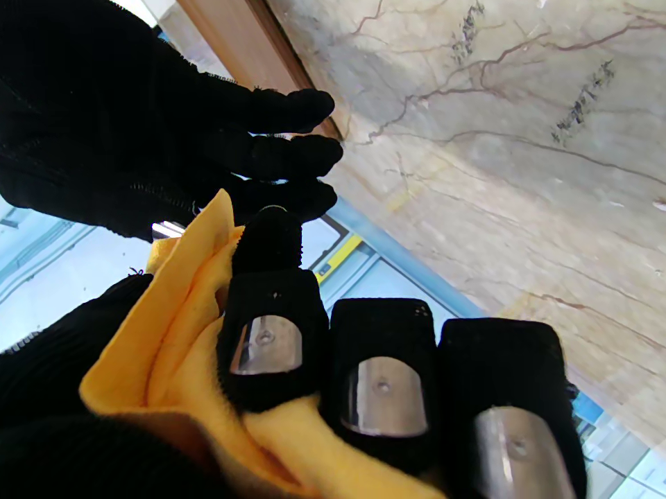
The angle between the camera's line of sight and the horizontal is 5 deg.
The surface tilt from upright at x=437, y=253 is 90 deg.
